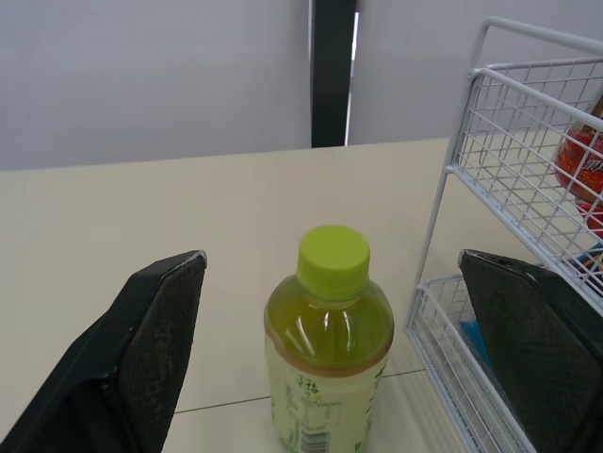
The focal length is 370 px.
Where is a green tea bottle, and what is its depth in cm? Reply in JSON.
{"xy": [329, 351], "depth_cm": 15.9}
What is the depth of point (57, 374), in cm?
5.7
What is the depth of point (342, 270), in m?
0.145
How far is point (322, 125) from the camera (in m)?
0.727
